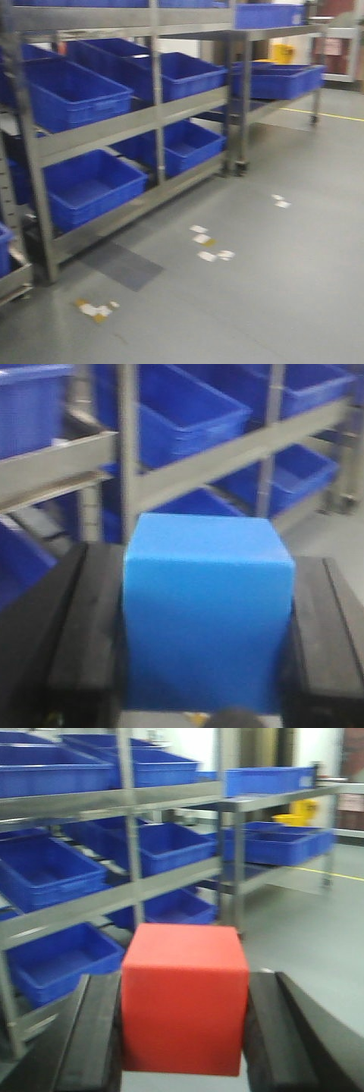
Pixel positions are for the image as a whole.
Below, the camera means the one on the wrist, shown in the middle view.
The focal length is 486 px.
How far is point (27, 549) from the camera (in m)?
1.305
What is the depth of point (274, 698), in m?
0.099
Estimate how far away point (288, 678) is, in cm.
8.9
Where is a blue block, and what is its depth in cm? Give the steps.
Pixel: (207, 610)
Edge pixels: (203, 711), (211, 516)
Span in pixels = √((211 - 203)² + (711 - 516)²) = 195 px
Real span ≈ 4.2 cm
Distance from the camera = focal length · real span / span in pixels = 486 · 4.2 / 195 = 10.5 cm
